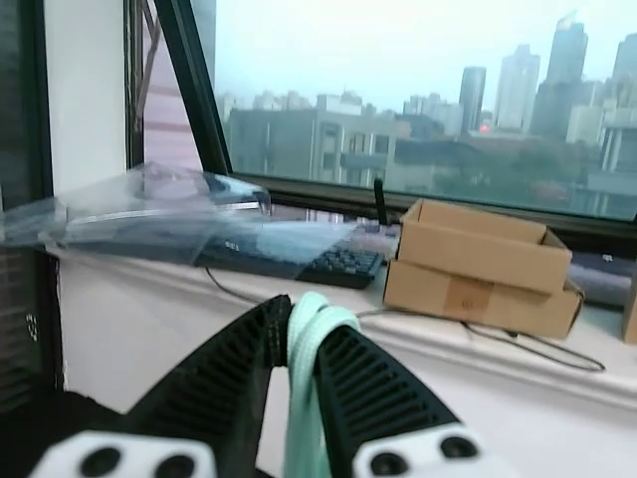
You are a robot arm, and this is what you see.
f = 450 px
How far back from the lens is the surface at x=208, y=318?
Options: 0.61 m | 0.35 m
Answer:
0.61 m
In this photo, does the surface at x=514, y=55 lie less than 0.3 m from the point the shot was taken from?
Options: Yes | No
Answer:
No
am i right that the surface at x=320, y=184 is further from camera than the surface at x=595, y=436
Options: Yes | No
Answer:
Yes
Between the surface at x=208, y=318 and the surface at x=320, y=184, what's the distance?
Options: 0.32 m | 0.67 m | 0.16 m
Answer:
0.32 m
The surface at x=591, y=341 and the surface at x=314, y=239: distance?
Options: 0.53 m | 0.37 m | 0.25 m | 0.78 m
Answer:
0.37 m
